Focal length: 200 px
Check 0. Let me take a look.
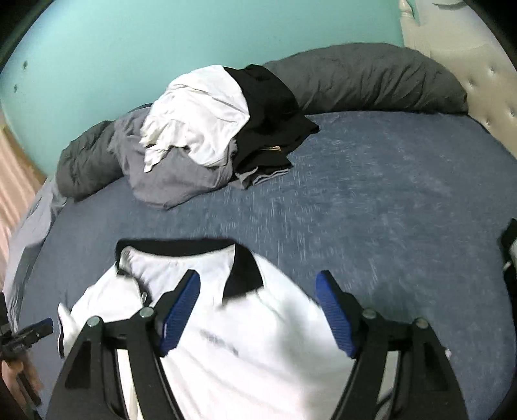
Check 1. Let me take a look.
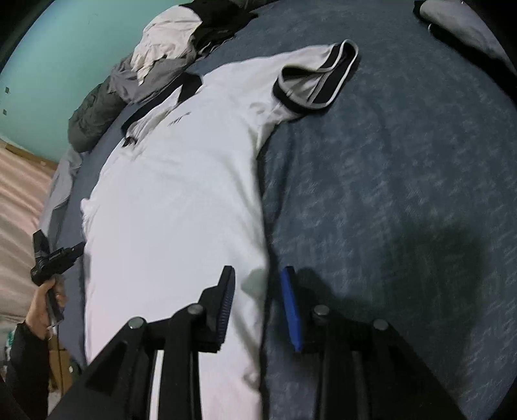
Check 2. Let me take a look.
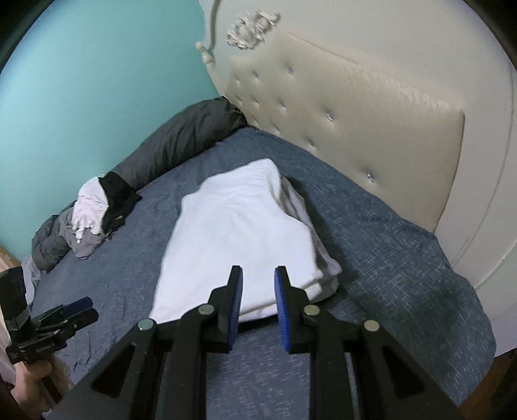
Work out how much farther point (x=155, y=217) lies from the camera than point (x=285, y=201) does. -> 338 millimeters.
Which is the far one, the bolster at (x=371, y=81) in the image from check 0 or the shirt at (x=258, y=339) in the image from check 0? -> The bolster.
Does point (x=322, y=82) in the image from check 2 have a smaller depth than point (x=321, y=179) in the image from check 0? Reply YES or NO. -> YES.
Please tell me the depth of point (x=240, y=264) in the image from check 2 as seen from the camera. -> 221 millimeters.
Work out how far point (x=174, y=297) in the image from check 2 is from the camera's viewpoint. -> 223 millimeters.
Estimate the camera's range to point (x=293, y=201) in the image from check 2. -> 297 millimeters.
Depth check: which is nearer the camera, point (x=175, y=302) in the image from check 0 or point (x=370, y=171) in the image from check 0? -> Point (x=175, y=302) in the image from check 0.
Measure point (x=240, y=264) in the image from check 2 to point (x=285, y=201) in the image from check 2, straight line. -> 115 millimeters.
